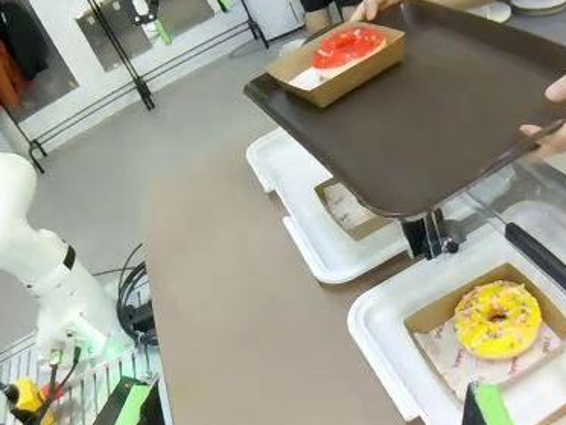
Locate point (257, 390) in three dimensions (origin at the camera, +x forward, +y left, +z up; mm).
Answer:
(639, 30, -213)

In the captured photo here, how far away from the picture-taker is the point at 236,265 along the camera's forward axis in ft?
2.748

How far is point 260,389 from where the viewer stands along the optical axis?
640mm

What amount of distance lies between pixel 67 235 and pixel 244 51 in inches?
77.53

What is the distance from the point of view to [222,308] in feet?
2.552

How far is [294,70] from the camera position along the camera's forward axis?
684 mm

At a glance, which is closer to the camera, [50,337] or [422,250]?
[422,250]

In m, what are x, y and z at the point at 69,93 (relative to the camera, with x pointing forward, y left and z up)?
(3.971, 1.636, 0.923)

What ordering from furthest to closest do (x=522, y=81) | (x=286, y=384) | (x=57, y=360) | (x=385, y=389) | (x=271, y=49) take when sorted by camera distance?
1. (x=271, y=49)
2. (x=57, y=360)
3. (x=286, y=384)
4. (x=385, y=389)
5. (x=522, y=81)

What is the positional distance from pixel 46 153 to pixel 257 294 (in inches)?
151.19

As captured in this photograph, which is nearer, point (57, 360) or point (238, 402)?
point (238, 402)

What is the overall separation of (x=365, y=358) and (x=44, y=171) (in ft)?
12.286

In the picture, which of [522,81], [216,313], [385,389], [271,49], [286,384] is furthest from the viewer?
[271,49]

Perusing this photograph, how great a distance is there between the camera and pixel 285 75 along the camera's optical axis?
68.6cm

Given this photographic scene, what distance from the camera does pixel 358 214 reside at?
0.797 meters

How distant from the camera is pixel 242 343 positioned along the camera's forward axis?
0.709 metres

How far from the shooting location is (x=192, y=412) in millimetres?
653

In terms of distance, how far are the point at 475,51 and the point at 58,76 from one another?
3.912m

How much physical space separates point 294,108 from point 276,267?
9.60 inches

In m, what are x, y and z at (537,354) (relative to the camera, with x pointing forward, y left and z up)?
(0.511, -0.261, -0.142)

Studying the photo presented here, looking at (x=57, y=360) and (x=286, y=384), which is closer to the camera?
(x=286, y=384)

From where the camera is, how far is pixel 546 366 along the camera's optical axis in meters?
0.501

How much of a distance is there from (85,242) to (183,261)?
2049 mm
